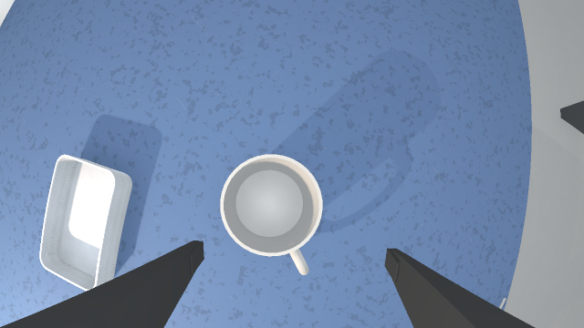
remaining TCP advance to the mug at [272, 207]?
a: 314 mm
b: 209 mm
b: 209 mm
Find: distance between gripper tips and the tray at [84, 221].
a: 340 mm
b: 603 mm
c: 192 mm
a: 340 mm
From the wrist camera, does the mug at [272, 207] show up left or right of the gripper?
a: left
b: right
a: left
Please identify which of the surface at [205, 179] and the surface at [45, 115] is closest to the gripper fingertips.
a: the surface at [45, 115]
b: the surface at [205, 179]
b: the surface at [205, 179]
